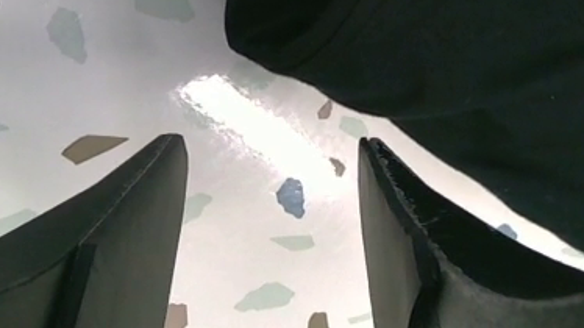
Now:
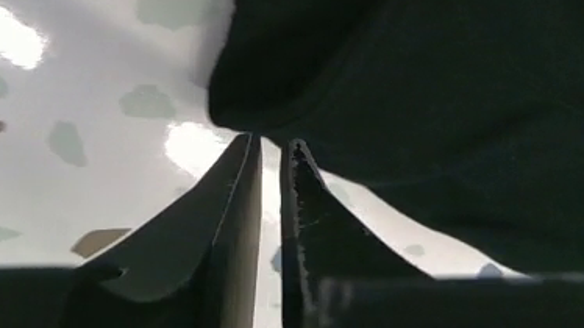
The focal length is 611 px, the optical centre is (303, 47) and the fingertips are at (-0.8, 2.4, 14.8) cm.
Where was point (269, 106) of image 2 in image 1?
[288, 20]
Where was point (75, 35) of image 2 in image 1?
out of view
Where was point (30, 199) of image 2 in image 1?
[21, 92]
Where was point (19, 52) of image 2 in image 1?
out of view
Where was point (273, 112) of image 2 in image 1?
[291, 31]
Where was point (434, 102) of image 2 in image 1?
[477, 31]
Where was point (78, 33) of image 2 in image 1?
out of view
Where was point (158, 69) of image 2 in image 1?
out of view
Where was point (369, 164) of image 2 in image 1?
[394, 94]
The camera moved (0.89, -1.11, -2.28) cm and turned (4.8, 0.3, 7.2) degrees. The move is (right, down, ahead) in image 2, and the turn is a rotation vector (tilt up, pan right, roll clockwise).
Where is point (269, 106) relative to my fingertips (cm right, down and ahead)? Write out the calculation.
Match in image 1: (288, 20)
Lens distortion: small
Corrected for the turn = (288, 20) rotated by (-4.8, -0.3, -7.2) degrees = (285, 73)
Shift in y = 73 - 106 = -33 px
Pixels from centre = 73 - 47 = 26 px
Depth = (focal length * move down - pixels from centre * move ahead) / shift = (611 * (-1.11) - 26 * (-2.28)) / (-33) = (-678.21 - (-59.28)) / (-33) = -618.93 / (-33) = 18.8 cm
Right of the camera = (x - centre x) * depth / focal length = (269 - 303) * 18.8 / 611 = -1.0 cm
Down from the camera = (y - centre y) * depth / focal length = (106 - 47) * 18.8 / 611 = 1.8 cm
From the fingertips = (right, down, depth) - fingertips = (-1.0, 1.8, 18.8) - (-0.8, 2.4, 14.8) = (-0.2, -0.6, 4.0) cm
Would closing now pinch that exact spot? no
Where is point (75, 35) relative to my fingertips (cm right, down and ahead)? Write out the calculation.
Match in image 1: out of view, so can't triangulate
Estimated depth: about 17.9 cm
Right of the camera = (x - centre x) * depth / focal length = (75 - 303) * 17.9 / 611 = -6.7 cm
Down from the camera = (y - centre y) * depth / focal length = (35 - 47) * 17.9 / 611 = -0.4 cm
From the fingertips = (right, down, depth) - fingertips = (-6.7, -0.4, 17.9) - (-0.8, 2.4, 14.8) = (-5.9, -2.8, 3.1) cm
Would closing now pinch that exact spot? no
